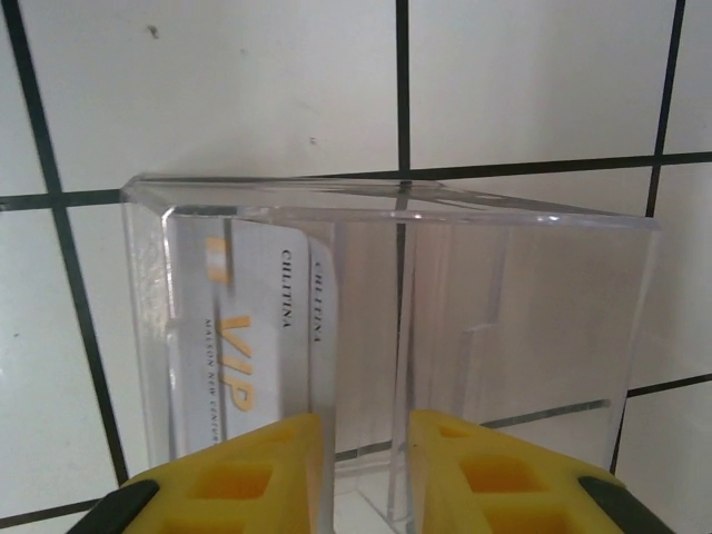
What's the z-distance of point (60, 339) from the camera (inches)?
5.1
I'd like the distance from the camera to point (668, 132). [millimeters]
160
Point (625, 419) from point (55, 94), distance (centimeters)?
24.3
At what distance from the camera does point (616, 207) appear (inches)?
6.4
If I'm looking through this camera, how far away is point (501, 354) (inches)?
6.6
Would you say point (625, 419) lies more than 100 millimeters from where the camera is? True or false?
true
